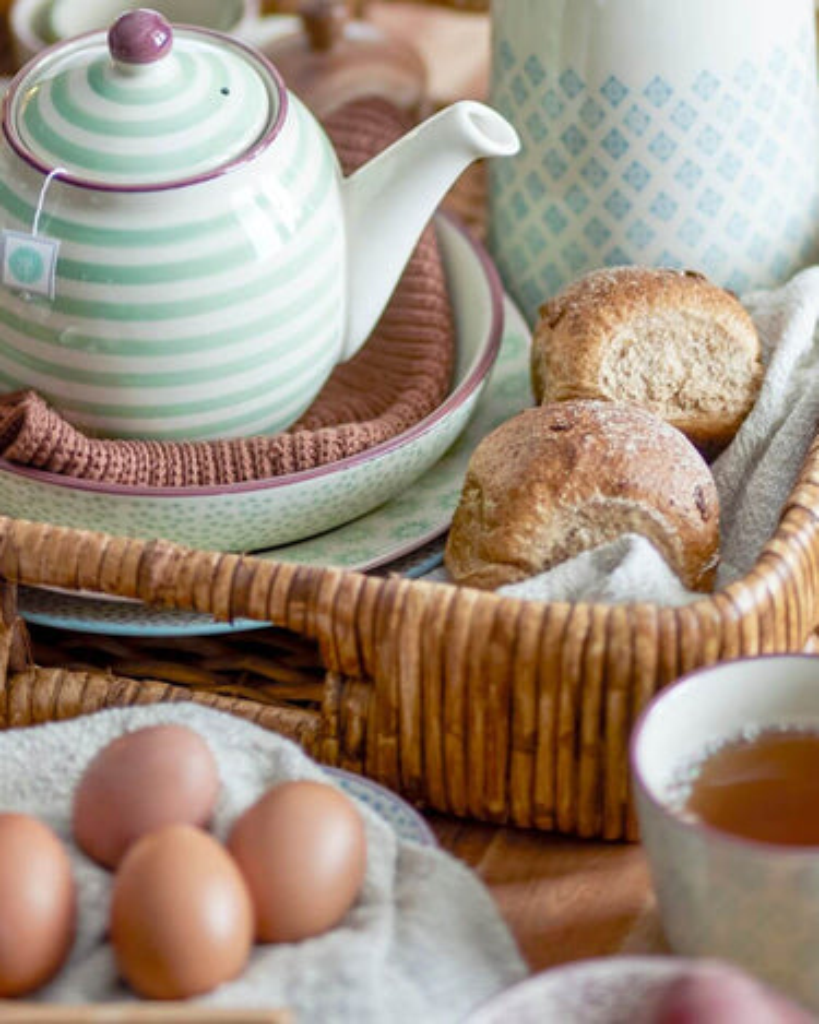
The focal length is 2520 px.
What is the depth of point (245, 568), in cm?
80.5
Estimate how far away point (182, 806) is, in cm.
75.7
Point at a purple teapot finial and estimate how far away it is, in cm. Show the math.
Pixel: (140, 38)
Edges: (108, 44), (171, 29)
Apparent size = sqrt((171 - 108)^2 + (44 - 29)^2) = 65 px
Physical size: about 2.3 cm
Distance = focal length * physical size / apparent size = 2520 * 2.3 / 65 = 89.2 cm
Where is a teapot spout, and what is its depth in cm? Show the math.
Pixel: (409, 201)
Edges: (341, 356), (472, 101)
Apparent size = sqrt((472 - 341)^2 + (356 - 101)^2) = 287 px
Physical size: about 10.5 cm
Distance = focal length * physical size / apparent size = 2520 * 10.5 / 287 = 92.2 cm
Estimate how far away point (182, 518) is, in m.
0.879
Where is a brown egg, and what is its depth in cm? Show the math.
Pixel: (180, 915)
Edges: (177, 826), (180, 998)
Apparent size = sqrt((180 - 177)^2 + (998 - 826)^2) = 172 px
Physical size: about 4.9 cm
Distance = focal length * physical size / apparent size = 2520 * 4.9 / 172 = 71.8 cm
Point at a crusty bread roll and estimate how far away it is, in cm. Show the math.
Pixel: (582, 494)
Edges: (457, 507), (713, 481)
Apparent size = sqrt((713 - 457)^2 + (507 - 481)^2) = 257 px
Physical size: about 8.6 cm
Distance = focal length * physical size / apparent size = 2520 * 8.6 / 257 = 84.3 cm
